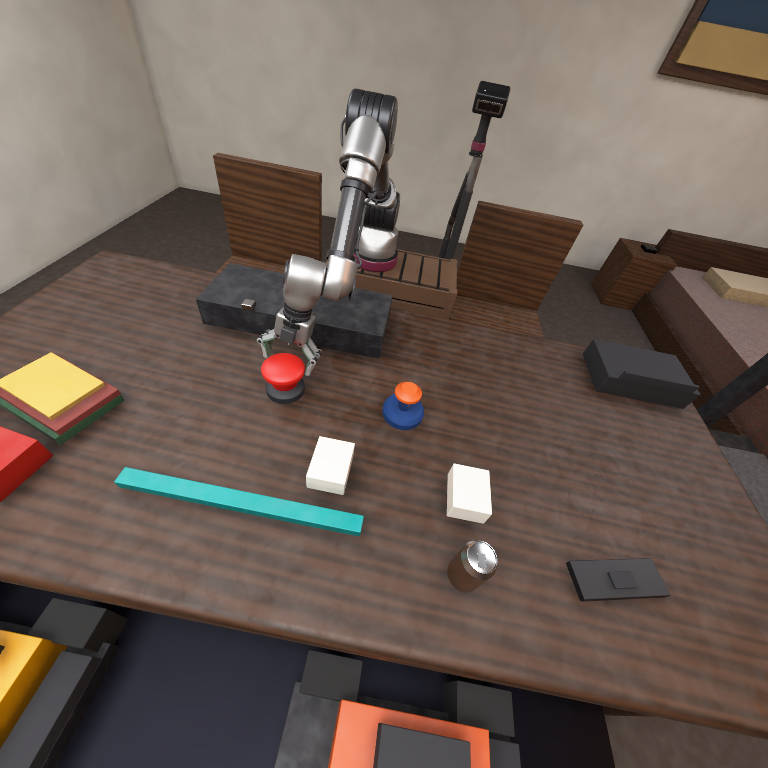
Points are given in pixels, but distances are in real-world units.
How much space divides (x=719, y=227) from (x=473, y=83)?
251.2cm

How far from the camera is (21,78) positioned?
6.785 feet

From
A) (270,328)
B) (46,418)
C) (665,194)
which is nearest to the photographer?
(46,418)

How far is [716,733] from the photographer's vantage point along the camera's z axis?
1203 mm

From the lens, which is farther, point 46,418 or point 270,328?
point 270,328

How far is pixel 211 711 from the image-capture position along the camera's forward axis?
69.8 centimetres

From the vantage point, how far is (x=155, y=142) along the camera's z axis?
10.355 ft

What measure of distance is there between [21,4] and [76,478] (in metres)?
3.041

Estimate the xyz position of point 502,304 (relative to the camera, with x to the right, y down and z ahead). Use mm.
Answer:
(647, -434, 1918)

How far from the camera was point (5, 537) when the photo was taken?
0.628m

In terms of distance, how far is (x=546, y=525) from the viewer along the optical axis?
779 millimetres

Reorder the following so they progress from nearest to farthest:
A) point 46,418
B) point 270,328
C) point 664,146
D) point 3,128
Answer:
point 46,418, point 270,328, point 3,128, point 664,146

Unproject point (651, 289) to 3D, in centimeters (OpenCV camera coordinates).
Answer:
(223.3, -78.9, 293.1)

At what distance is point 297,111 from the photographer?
297.4cm

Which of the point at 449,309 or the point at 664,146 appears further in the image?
the point at 664,146

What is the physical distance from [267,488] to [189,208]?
11.540 feet

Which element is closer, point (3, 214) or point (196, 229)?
point (3, 214)

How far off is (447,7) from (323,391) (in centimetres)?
305.9

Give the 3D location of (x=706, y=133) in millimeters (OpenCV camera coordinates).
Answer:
(2470, -1918, 2688)

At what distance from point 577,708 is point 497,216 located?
1700 millimetres

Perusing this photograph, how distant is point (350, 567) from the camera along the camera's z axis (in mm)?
669

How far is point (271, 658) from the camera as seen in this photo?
0.764 meters

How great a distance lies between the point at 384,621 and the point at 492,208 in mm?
1622
